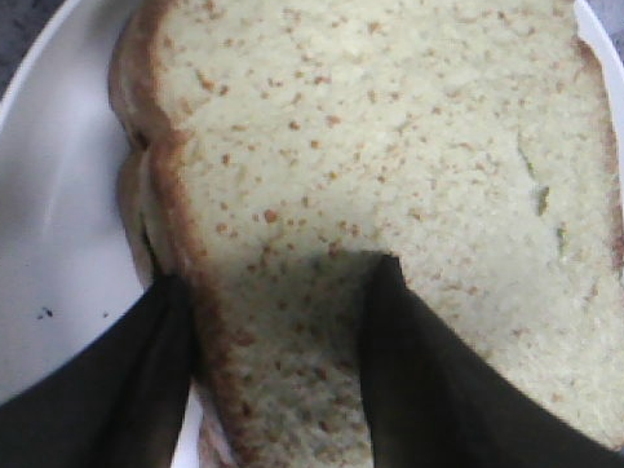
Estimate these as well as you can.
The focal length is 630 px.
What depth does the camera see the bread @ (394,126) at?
4.9in

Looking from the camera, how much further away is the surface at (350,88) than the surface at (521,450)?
1.9in

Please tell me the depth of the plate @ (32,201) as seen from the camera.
4.9in

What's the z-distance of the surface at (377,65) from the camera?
4.8in

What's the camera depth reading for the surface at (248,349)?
4.6in

